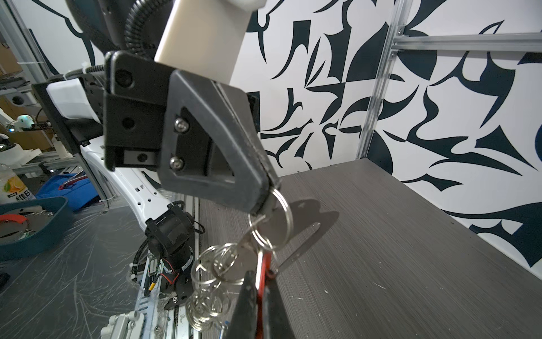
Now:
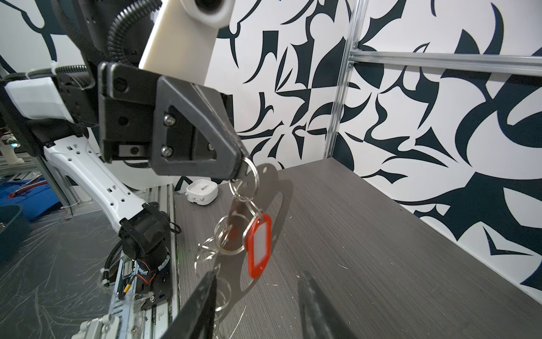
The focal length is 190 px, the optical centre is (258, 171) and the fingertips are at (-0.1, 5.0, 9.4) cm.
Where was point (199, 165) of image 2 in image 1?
[212, 186]
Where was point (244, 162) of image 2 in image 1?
[272, 194]
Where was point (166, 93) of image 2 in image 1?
[179, 92]
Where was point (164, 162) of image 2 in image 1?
[172, 176]
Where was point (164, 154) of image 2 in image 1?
[173, 167]
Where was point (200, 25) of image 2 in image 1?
[228, 7]
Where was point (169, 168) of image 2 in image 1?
[177, 184]
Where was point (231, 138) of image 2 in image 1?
[256, 157]
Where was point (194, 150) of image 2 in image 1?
[210, 163]
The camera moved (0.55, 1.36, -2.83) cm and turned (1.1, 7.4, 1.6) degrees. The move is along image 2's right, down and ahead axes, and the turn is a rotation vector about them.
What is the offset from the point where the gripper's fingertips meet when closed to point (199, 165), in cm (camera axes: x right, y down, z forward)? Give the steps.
In image 1: (212, 186)
Lens distortion: small
With the camera's turn undone = (212, 186) rotated by (-1.1, -7.4, -1.6) degrees = (185, 192)
Shift in y = 192 - 165 = 27 px
Pixels from centre = 192 - 171 = 21 px
Depth = (focal length · move down - pixels from centre · move ahead) / shift = (190 · 1.36 - 21 · (-2.83)) / 27 = (258.4 - (-59.43)) / 27 = 317.83 / 27 = 11.8 cm
Right of the camera = (x - centre x) · depth / focal length = (199 - 258) · 11.8 / 190 = -3.7 cm
Down from the camera = (y - centre y) · depth / focal length = (165 - 171) · 11.8 / 190 = -0.4 cm
Offset = (right, down, depth) - fingertips = (-3.7, -0.4, 11.8) - (-0.1, 5.0, 9.4) = (-3.6, -5.4, 2.4) cm
Between the fingers? no
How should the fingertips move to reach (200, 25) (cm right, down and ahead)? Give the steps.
In image 1: (228, 7)
Lens distortion: small, but non-square pixels can throw off triangulation
Depth by eye ≈ 13.2 cm
Right of the camera ≈ -4.1 cm
Down from the camera ≈ -9.5 cm
Offset = (right, down, depth) - fingertips = (-4.1, -9.5, 13.2) - (-0.1, 5.0, 9.4) = (-4.0, -14.5, 3.8) cm
Between the fingers? no
